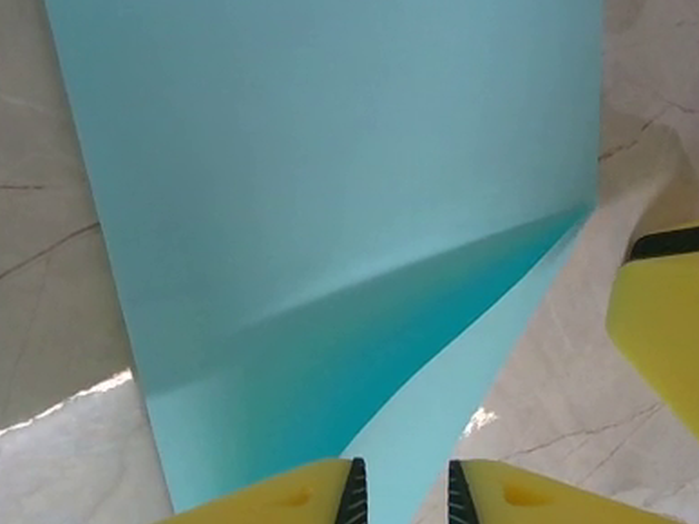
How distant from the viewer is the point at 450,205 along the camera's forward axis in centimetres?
12.9

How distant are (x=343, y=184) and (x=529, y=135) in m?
0.041

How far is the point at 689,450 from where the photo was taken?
8.29 inches

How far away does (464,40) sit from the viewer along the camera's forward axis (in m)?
0.118

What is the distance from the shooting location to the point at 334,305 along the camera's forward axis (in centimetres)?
12.3

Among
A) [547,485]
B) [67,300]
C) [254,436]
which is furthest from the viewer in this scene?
[254,436]

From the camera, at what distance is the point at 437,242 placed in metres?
0.131

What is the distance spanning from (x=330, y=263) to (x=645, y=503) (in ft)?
0.472

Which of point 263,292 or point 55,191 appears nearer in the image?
point 55,191

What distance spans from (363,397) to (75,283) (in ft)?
0.186

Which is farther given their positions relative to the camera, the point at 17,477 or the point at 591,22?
the point at 591,22

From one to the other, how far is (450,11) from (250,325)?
61mm

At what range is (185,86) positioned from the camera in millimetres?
98

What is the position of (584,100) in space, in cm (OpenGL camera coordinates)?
(4.7, 3.2, -13.8)

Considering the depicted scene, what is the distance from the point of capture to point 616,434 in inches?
7.30

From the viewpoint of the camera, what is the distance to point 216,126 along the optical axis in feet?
0.335

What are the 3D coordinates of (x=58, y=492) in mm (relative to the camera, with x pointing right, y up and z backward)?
(-43, -34, -110)

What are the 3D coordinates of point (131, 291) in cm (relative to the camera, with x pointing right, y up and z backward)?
(-3.1, -0.4, -10.5)

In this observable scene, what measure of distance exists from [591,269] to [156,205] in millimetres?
99

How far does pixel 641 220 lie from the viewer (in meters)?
0.160

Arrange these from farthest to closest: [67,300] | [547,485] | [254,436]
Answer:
[254,436]
[67,300]
[547,485]

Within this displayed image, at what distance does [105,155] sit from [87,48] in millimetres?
14
